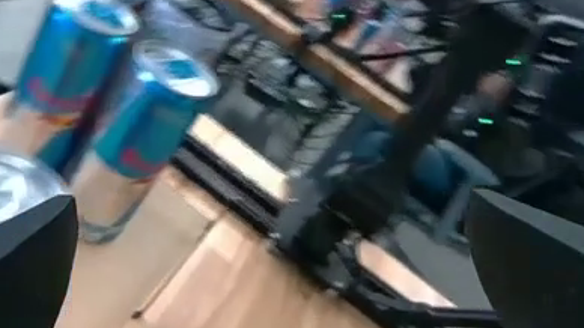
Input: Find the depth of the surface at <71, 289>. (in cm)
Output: 28.3 cm
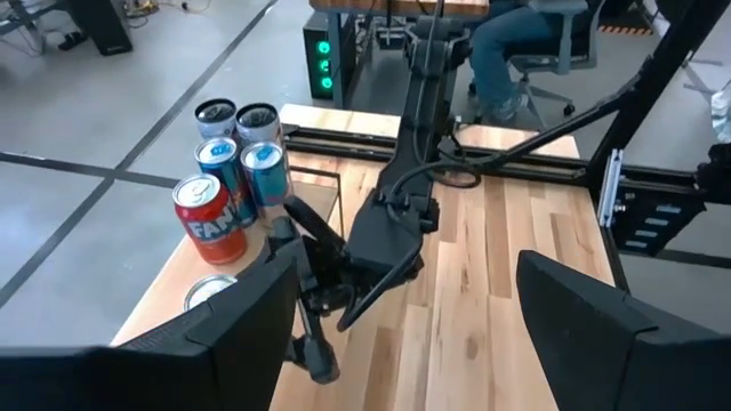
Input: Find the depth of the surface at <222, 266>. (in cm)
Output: 50.8 cm
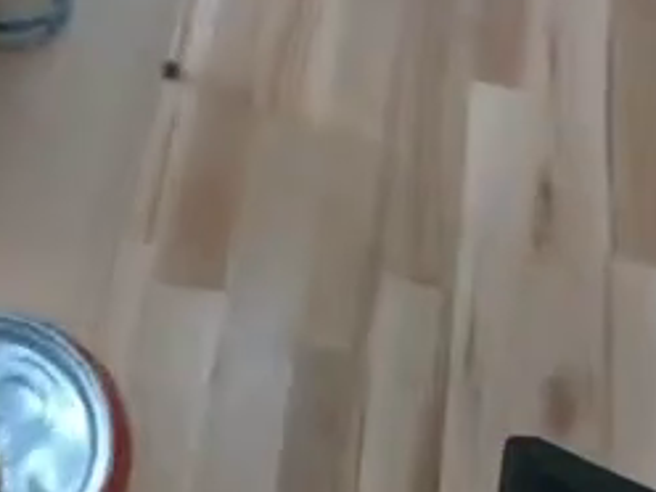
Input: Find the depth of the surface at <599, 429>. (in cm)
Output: 50.3 cm
